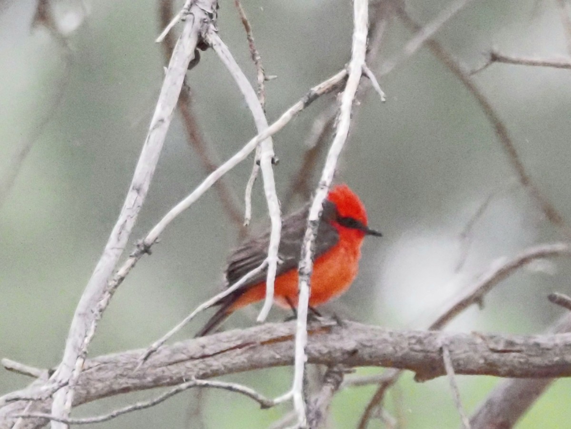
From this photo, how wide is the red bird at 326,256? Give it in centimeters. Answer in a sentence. It measures about 5.5 cm.
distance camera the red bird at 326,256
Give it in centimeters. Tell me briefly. Roughly 77.3 cm.
